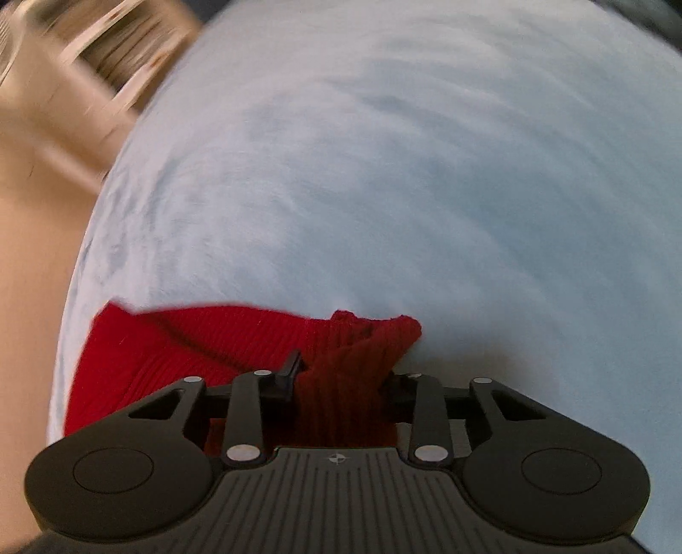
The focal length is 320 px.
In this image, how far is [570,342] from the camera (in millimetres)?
134

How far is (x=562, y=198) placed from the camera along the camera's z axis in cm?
16.0

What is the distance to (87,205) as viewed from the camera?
73.1cm

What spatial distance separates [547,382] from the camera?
132 mm

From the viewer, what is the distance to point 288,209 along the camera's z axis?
0.761 feet

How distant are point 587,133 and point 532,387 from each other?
0.194m

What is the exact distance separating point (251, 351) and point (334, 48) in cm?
37.0

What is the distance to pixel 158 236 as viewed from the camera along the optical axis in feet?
0.955

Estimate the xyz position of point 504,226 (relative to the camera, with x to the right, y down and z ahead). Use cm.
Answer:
(9.9, -3.7, 16.9)

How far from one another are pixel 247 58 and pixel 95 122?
0.569 meters

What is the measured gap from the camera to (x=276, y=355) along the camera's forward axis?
14.9 centimetres

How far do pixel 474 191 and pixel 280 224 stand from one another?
5.44 inches

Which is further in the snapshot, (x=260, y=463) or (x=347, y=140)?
(x=347, y=140)

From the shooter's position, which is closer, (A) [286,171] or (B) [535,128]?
(B) [535,128]

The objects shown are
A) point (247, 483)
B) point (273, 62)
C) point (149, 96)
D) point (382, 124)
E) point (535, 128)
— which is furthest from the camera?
point (149, 96)

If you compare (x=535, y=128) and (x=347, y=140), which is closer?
(x=535, y=128)

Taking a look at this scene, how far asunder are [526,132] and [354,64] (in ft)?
0.664

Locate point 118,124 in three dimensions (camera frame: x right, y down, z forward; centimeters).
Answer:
(-60.3, -45.3, 63.9)

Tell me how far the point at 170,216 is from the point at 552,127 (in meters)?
0.359

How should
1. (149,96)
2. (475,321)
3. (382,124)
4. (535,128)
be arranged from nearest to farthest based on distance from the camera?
(475,321) < (535,128) < (382,124) < (149,96)

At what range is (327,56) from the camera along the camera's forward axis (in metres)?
0.313

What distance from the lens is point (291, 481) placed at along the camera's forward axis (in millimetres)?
50

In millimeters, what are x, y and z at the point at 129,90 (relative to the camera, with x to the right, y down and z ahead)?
(-572, -546, 609)
